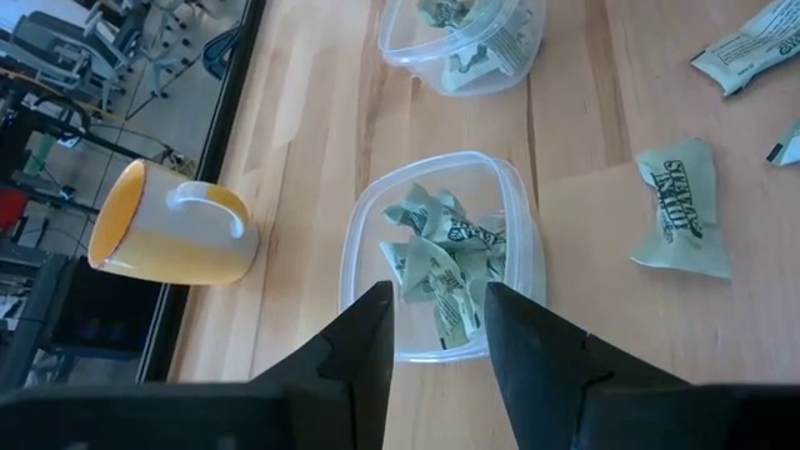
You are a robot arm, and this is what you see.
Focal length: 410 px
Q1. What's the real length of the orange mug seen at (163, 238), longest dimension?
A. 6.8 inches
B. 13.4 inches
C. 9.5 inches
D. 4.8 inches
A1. D.

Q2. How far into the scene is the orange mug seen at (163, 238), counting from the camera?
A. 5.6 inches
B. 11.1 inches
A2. B.

